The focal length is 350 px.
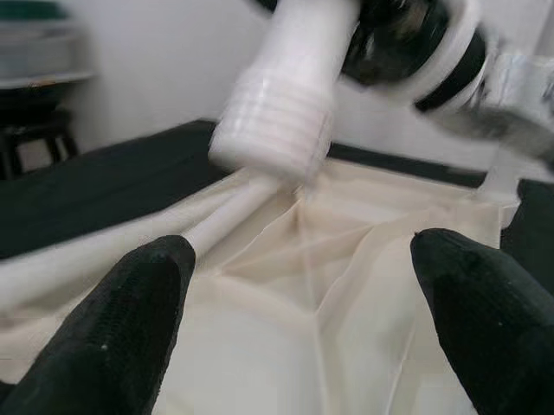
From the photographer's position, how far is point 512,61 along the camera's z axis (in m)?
0.19

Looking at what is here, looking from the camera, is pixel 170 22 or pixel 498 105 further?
pixel 170 22

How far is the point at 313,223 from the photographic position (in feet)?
1.42

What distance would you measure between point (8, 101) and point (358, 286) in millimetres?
966

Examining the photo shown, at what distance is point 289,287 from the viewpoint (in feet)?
1.08

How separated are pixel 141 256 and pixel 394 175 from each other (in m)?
0.48

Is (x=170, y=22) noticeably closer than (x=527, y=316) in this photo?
No

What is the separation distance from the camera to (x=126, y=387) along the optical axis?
61 mm

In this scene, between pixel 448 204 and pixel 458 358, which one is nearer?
pixel 458 358

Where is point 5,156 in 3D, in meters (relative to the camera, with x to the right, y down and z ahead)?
(-0.723, -0.138, 0.920)

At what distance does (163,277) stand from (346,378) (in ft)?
0.65

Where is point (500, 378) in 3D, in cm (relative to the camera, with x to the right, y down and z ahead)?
(4.1, 3.1, 6.5)

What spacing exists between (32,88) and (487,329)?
110.3 cm

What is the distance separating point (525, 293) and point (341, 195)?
1.409ft

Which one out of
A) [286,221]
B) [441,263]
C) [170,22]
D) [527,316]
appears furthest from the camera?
[170,22]

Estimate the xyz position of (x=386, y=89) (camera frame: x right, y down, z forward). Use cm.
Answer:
(5.7, -6.4, 18.9)

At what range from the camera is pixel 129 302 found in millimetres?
67

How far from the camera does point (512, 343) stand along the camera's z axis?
62 mm

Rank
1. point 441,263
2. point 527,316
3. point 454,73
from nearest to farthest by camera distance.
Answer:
point 527,316, point 441,263, point 454,73

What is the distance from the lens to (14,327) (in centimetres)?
25.0

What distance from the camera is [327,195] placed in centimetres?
48.9

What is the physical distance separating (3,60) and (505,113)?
1056 millimetres

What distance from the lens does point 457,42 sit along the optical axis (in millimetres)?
162
